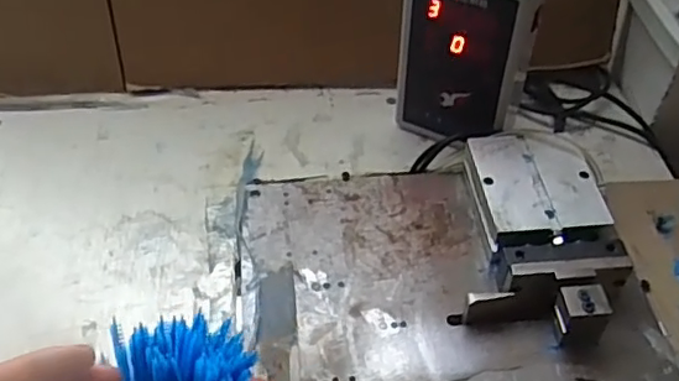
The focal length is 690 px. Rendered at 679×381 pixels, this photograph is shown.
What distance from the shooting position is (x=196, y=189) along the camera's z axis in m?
0.634

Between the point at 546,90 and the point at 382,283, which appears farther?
the point at 546,90

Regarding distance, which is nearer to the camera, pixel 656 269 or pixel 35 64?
pixel 656 269

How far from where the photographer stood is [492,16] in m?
0.558

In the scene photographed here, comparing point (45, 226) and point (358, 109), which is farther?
point (358, 109)

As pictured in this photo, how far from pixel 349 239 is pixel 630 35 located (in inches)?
15.79

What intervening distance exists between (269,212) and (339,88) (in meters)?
0.199

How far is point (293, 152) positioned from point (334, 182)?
67 mm

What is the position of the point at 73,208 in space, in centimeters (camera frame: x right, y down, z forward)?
(-23.5, 1.6, 62.1)

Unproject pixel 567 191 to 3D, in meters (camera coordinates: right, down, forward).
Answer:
(0.188, 0.001, 0.560)

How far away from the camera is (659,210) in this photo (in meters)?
0.601

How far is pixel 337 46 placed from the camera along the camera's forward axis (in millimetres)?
723

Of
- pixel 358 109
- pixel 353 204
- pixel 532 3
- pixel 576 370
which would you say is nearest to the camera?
pixel 576 370

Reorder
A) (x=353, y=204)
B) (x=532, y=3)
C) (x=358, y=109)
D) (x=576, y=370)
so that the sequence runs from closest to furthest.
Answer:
(x=576, y=370)
(x=532, y=3)
(x=353, y=204)
(x=358, y=109)

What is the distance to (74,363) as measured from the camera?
0.329 m

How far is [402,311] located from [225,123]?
11.29 inches

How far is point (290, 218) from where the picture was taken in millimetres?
595

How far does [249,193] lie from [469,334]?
23.1 cm

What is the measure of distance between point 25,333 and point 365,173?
1.024ft

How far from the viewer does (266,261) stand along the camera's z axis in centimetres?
56.1

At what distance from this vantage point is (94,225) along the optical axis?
60.6 centimetres

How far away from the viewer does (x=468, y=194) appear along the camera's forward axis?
61.0 cm

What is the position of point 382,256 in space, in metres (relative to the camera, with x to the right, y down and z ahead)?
(0.036, 0.055, 0.565)
